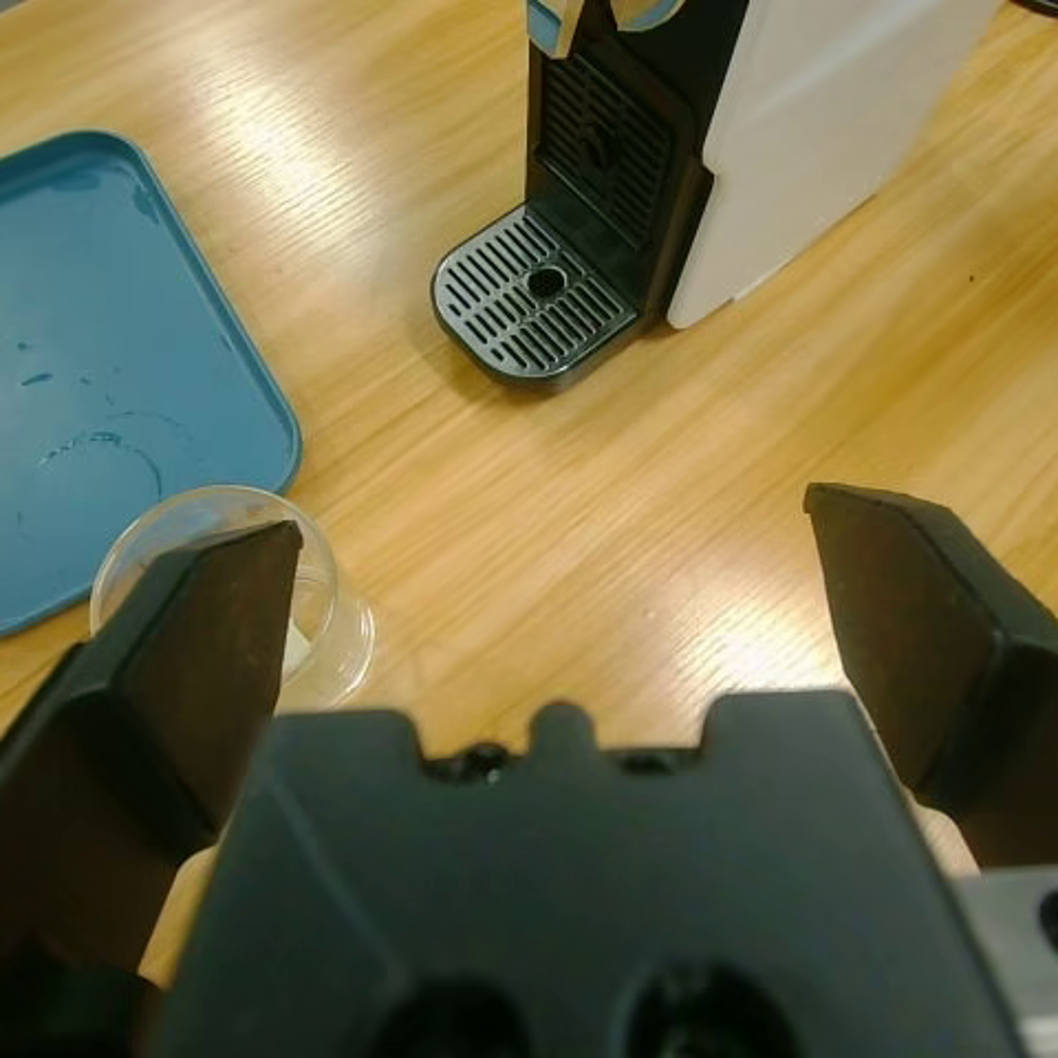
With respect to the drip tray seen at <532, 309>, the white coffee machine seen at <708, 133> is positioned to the right in the frame.
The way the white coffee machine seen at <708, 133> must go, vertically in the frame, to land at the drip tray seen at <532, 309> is down.
